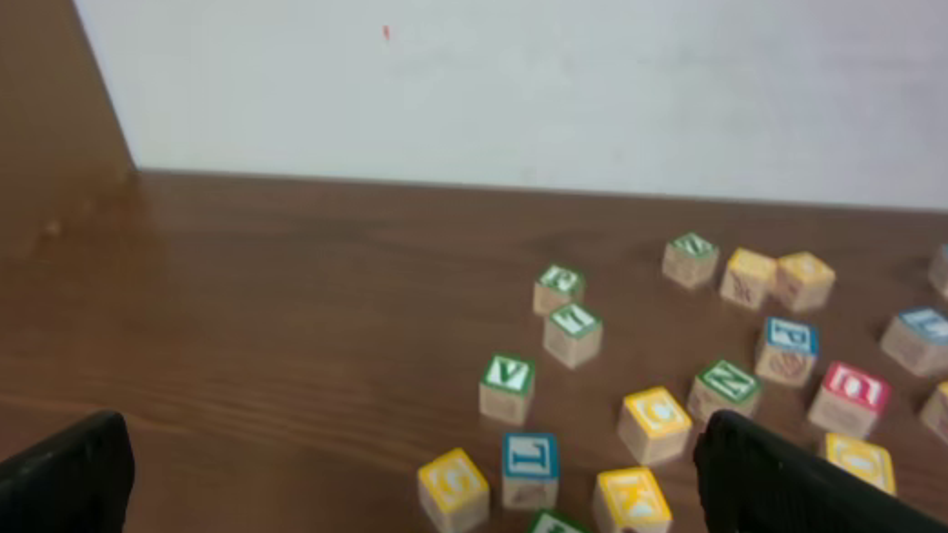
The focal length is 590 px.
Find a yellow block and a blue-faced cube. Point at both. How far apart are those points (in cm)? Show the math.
Yellow block: pixel (453, 482), depth ≈ 32.8 cm
Blue-faced cube: pixel (532, 473), depth ≈ 32.8 cm
Offset across the image ≈ 4.4 cm
Depth offset = 32.8 − 32.8 = 0.0 cm
Distance = √(offset across the image² + depth offset²) = √(4.4² + 0.0²) = 4.4 cm
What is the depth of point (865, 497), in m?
0.066
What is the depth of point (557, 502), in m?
0.345
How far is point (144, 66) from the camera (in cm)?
66.4
